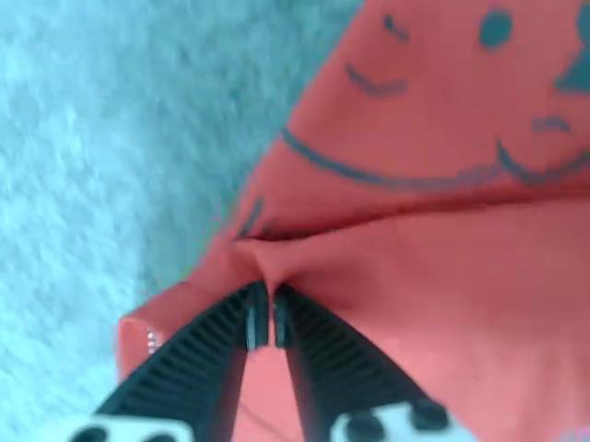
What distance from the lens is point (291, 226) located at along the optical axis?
130 millimetres

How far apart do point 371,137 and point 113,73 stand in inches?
3.20

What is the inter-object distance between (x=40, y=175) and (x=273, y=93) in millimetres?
84

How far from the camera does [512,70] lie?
0.371 ft

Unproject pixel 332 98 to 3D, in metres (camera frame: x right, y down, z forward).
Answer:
(0.011, -0.035, 0.117)

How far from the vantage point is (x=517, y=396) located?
0.140m

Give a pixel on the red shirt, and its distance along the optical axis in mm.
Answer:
(442,257), 129 mm

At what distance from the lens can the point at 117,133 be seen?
0.440 feet

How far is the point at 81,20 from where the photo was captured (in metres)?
0.125

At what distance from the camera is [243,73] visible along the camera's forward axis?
12.4 centimetres

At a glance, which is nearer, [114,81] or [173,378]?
[173,378]

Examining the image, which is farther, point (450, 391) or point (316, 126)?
point (450, 391)

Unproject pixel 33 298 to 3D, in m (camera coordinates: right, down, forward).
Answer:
(-0.097, 0.029, 0.156)

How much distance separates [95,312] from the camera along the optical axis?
0.155 meters

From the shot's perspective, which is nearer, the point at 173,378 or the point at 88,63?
the point at 173,378

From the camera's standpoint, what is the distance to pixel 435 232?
12.7 centimetres

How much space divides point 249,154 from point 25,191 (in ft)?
0.263

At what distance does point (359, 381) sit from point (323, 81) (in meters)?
0.080
